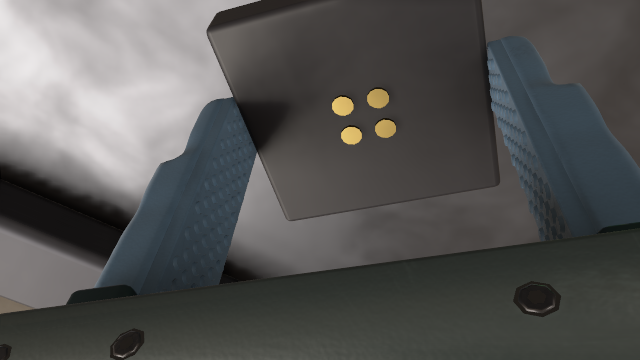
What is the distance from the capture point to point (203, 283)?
11.2 cm

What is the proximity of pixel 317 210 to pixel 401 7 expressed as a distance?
7.1cm

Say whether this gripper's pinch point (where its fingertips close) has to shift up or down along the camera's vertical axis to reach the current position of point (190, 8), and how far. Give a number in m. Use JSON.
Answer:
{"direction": "up", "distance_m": 0.059}

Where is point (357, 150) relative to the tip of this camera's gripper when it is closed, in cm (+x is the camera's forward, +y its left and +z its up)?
(0.6, 0.1, -1.4)

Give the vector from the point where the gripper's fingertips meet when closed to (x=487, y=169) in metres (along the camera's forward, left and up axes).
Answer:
(0.007, -0.038, -0.020)

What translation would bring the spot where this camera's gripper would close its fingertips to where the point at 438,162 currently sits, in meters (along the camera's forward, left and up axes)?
(0.006, -0.023, -0.018)

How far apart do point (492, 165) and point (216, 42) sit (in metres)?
0.087

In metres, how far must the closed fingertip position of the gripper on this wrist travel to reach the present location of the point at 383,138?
0.013

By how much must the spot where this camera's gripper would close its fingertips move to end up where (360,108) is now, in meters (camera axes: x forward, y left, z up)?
(-0.003, 0.001, -0.003)

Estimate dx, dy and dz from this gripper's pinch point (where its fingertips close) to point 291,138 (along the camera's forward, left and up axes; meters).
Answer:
(0.005, 0.020, -0.010)

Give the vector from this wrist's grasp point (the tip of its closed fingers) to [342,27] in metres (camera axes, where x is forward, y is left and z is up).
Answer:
(-0.017, 0.006, 0.016)

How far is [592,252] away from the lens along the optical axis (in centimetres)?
6.0

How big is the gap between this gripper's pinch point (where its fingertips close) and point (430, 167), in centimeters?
2.9

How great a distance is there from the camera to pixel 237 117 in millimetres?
151

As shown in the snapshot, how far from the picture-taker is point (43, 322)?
76mm

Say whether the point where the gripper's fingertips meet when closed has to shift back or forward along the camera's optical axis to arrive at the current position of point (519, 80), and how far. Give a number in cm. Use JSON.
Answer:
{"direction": "back", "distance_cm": 3.3}

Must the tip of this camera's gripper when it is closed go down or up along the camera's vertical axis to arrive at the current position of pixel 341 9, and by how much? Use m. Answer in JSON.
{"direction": "up", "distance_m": 0.020}

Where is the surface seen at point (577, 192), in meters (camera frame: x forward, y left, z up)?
(0.086, -0.042, -0.002)

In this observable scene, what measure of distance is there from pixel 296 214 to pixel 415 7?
76 millimetres

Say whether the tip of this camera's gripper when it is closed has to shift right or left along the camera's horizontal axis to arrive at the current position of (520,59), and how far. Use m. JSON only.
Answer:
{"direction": "right", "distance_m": 0.035}
